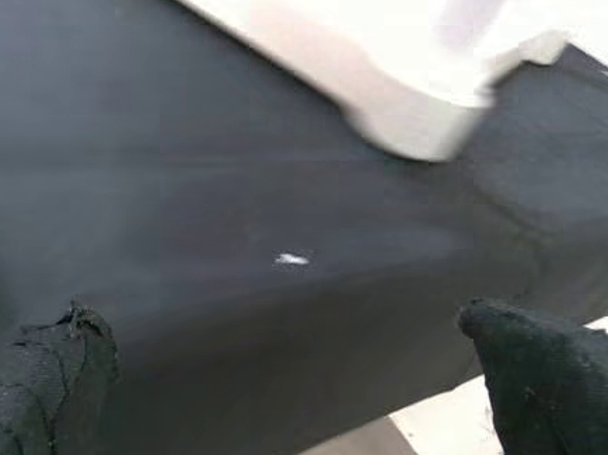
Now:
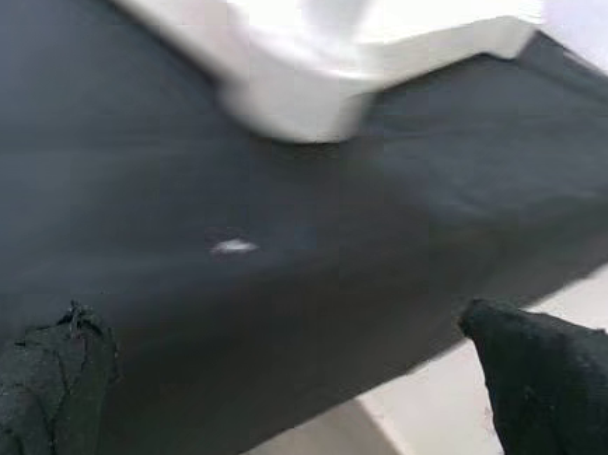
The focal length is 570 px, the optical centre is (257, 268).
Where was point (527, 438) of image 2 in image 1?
on the gripper
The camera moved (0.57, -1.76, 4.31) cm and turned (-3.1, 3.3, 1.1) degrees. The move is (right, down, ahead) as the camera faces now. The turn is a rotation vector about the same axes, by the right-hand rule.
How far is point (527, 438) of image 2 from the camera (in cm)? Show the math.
Match in image 1: it moves with the camera, so can't triangulate
Estimated depth: about 8.4 cm
